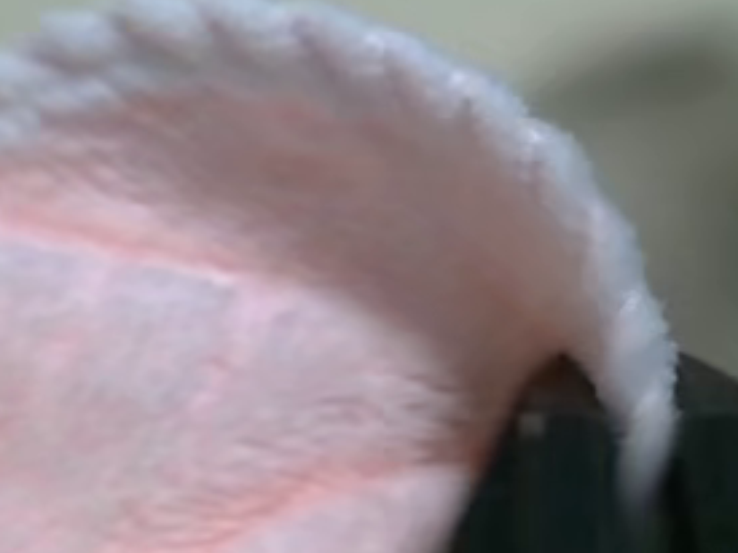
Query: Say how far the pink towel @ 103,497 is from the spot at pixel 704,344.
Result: It comes to 9.4 cm.
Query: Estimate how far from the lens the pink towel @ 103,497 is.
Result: Estimated at 12.5 cm.
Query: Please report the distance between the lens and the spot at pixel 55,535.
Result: The depth is 12.4 cm.
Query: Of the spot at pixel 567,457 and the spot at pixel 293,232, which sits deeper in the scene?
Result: The spot at pixel 293,232 lies farther out.
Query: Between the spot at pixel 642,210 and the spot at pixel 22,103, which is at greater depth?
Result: The spot at pixel 642,210 is deeper.
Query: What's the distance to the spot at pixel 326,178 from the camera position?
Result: Estimated at 13.1 cm.
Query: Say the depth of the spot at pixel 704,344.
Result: The spot at pixel 704,344 sits about 16.5 cm away.
